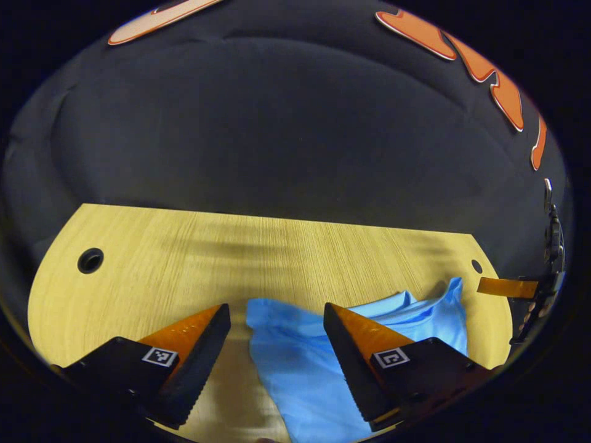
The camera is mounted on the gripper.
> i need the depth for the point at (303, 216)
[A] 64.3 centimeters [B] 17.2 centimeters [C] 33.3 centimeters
C
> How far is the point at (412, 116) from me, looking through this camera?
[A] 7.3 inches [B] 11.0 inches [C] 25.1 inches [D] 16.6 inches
A
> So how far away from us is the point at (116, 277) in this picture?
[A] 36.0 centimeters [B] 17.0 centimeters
B
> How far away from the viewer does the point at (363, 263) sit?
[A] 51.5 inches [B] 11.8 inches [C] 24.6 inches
B
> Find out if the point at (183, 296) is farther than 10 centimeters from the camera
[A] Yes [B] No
A
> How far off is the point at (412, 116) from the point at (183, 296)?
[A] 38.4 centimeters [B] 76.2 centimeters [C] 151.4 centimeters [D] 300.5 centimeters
A
